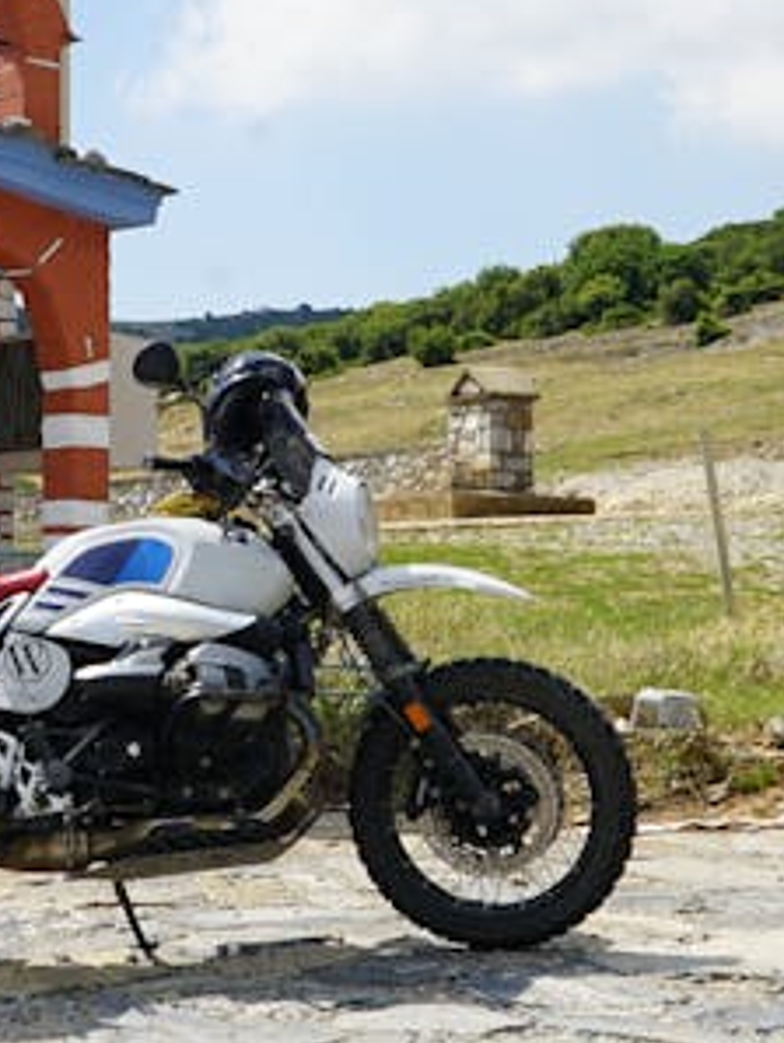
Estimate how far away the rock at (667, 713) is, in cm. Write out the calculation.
Opposite edges: (630, 706), (704, 714)
Physical span ≈ 35.2 cm
Span in pixels = √((704 - 630)² + (714 - 706)²) = 74 px
Focal length ≈ 2050 px
Depth = focal length × physical span / span in pixels = 2050 × 35.2 / 74 = 975.1 cm
